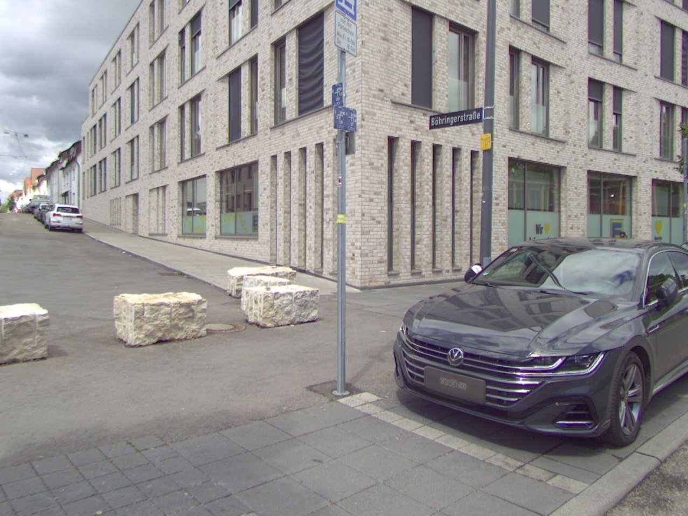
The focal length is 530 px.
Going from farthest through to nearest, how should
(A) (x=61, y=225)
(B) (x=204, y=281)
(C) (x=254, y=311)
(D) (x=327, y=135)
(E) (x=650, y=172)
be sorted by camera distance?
1. (A) (x=61, y=225)
2. (E) (x=650, y=172)
3. (D) (x=327, y=135)
4. (B) (x=204, y=281)
5. (C) (x=254, y=311)

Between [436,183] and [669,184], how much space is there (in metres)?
16.6

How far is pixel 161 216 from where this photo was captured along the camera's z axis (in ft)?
88.4

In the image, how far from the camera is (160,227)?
88.8 feet

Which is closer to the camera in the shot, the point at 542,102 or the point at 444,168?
the point at 444,168

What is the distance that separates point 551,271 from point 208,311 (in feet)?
15.8

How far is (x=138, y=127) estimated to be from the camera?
30552mm

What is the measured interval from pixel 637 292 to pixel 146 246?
18.8 meters

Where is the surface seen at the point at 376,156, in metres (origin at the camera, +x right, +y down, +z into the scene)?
(0.76, -2.32, 12.67)

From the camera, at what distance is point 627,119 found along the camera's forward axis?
2229 centimetres

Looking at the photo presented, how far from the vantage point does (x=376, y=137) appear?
12635 mm

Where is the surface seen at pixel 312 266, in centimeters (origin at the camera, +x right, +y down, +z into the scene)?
(-88, 21, 1438)

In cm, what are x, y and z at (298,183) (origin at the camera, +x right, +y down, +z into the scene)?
(-129, -202, 1490)

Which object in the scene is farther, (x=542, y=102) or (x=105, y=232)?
(x=105, y=232)

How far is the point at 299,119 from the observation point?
14.7 meters

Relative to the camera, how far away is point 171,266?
1456 centimetres

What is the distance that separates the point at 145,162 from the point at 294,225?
57.8 feet

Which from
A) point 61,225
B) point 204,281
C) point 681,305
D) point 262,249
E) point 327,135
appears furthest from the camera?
point 61,225

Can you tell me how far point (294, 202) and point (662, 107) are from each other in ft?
59.6

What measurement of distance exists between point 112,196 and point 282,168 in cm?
2670

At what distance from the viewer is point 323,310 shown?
8739mm

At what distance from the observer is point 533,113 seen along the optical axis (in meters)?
18.1
